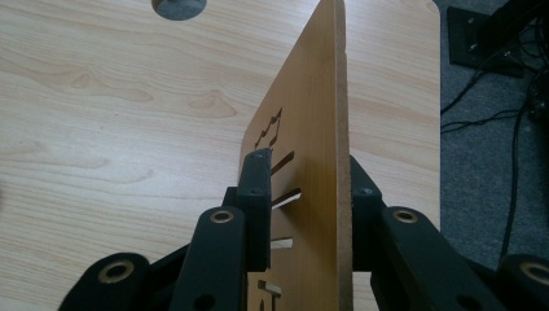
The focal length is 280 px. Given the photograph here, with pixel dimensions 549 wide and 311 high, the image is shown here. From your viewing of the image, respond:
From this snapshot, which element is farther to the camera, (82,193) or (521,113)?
(521,113)

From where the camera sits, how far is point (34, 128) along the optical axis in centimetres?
20.5

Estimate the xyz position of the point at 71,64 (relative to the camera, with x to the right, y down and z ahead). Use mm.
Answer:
(-164, -74, 226)

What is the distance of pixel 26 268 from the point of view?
17.4 centimetres

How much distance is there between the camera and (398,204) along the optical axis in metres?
0.21

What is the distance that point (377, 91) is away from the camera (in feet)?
0.80

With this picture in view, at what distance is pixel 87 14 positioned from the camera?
0.24 m

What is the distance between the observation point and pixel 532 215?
89.5cm

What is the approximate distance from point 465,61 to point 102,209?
4.178ft

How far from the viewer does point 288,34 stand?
0.26 m

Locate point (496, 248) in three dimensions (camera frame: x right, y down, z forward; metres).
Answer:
(0.674, 0.281, 0.845)

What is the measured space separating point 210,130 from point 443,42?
47.46 inches

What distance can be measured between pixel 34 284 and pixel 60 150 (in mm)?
88

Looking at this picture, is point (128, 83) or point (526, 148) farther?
point (526, 148)

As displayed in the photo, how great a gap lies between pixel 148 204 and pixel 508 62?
1.40m

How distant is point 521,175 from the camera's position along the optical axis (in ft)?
3.07

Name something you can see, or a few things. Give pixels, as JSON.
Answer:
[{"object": "upright wooden board", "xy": [316, 161]}]

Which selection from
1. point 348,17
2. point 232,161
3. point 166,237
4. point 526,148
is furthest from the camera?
point 526,148
